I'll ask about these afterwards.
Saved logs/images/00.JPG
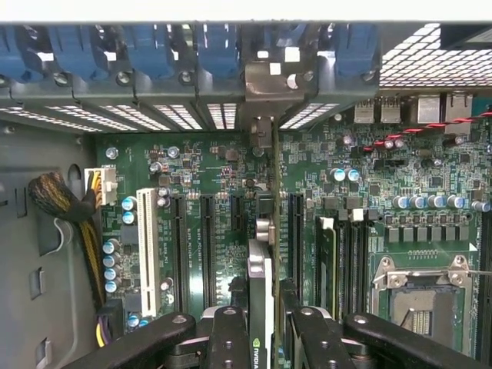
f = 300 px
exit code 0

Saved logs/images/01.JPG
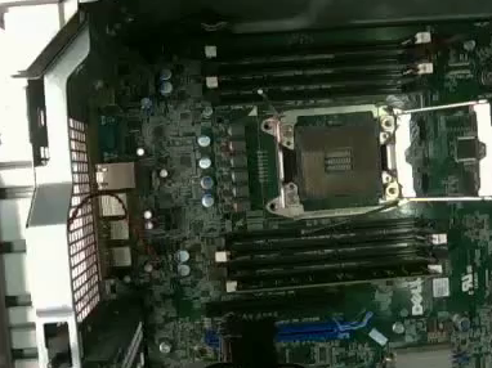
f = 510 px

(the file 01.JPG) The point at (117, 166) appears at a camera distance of 0.317 meters.
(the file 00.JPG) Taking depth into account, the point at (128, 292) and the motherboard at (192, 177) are 0.094 meters apart.
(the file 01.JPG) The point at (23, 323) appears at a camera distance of 0.365 meters.
